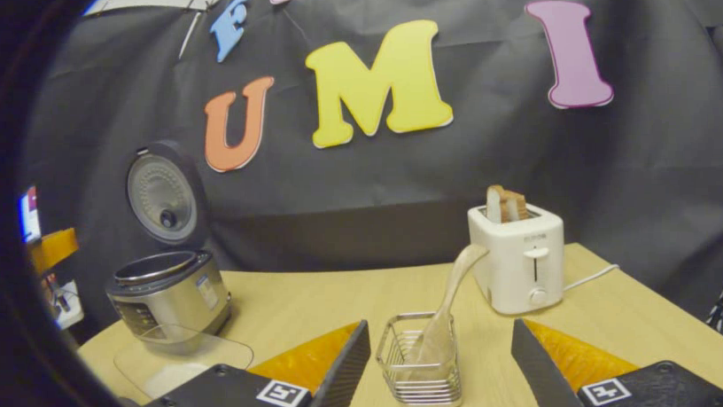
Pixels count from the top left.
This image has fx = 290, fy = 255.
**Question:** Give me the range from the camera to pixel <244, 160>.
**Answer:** approx. 0.834 metres

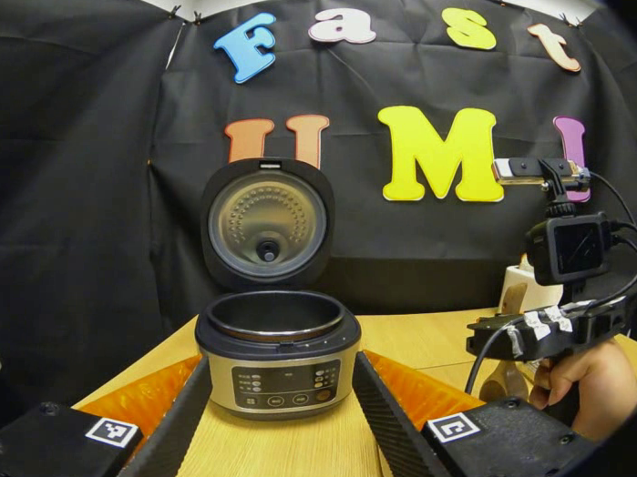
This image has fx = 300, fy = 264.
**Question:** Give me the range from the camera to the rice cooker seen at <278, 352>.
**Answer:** approx. 0.263 metres

